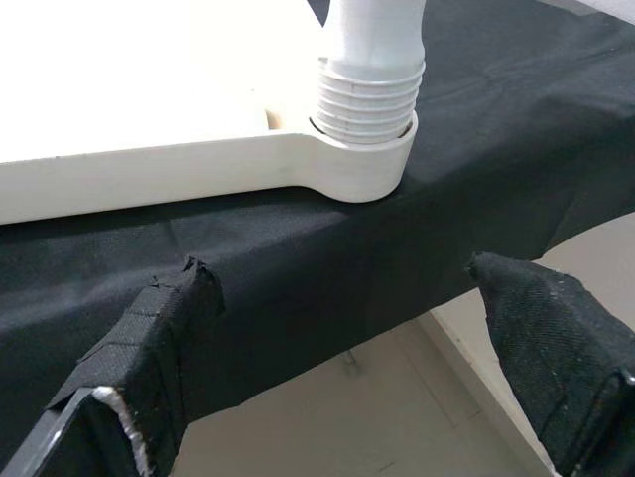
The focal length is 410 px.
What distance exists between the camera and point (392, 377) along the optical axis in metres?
0.849

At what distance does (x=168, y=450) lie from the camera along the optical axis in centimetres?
7.5

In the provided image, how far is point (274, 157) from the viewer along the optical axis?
0.203 m

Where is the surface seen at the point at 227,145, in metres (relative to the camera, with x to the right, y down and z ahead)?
(-0.044, -0.043, 0.189)

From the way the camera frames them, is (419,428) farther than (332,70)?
Yes

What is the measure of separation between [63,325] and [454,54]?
348 mm

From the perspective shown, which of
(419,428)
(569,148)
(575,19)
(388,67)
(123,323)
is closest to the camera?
(123,323)

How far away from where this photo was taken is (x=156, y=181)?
19.7cm

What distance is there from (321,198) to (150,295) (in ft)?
0.494

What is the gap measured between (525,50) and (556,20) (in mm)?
88

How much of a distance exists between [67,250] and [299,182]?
11.8cm

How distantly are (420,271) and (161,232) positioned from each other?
15.4 cm

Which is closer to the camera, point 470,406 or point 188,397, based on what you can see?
point 188,397

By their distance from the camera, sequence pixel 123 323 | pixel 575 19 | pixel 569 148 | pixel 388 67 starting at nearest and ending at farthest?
pixel 123 323 < pixel 388 67 < pixel 569 148 < pixel 575 19

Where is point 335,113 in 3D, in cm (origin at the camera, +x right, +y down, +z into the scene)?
(0.6, -5.6, 18.4)

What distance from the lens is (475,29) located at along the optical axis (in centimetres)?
38.6

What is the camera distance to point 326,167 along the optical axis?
0.203 metres

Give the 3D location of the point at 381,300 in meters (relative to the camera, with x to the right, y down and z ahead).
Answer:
(0.036, 0.039, 0.249)

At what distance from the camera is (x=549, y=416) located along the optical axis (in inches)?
2.91

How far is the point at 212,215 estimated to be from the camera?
21.3 cm

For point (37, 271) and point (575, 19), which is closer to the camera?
point (37, 271)

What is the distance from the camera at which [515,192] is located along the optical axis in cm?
26.6
